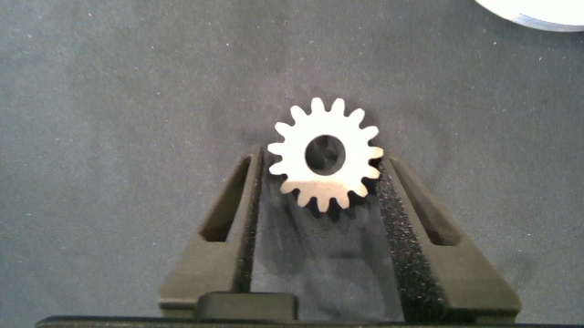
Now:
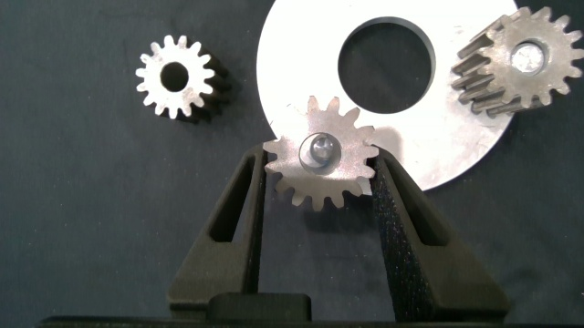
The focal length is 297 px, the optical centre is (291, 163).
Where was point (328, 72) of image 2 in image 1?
out of view
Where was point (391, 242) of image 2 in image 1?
on the gripper
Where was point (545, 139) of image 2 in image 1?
out of view
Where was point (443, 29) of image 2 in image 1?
out of view
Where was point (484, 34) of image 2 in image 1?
out of view
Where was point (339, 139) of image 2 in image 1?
moved
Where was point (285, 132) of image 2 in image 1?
moved
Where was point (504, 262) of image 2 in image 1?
out of view
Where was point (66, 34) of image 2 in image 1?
out of view
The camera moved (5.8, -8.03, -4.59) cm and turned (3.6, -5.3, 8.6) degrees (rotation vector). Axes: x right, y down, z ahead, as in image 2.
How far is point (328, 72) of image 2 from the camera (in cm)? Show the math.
Same point in image 1: out of view, so can't triangulate
Depth by eye ≈ 16.0 cm
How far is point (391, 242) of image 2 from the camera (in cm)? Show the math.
Same point in image 1: it moves with the camera, so can't triangulate
Depth by eye ≈ 9.4 cm
